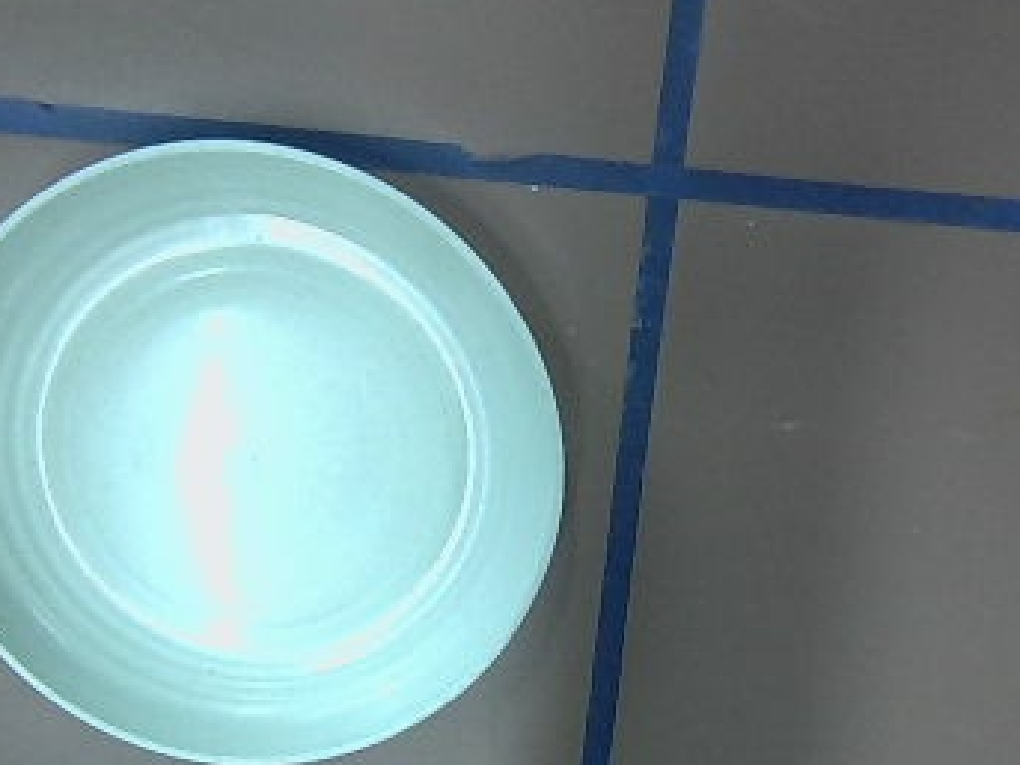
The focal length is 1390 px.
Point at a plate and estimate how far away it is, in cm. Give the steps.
Location: (242, 447)
Edges: (100, 727), (374, 179)
Apparent size = sqrt((374 - 100)^2 + (727 - 179)^2) = 613 px
Real size: about 19.7 cm
Depth = focal length * real size / apparent size = 1390 * 19.7 / 613 = 44.7 cm
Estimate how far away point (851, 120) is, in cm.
43.0
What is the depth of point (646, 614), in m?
0.48
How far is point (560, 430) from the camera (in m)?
0.43
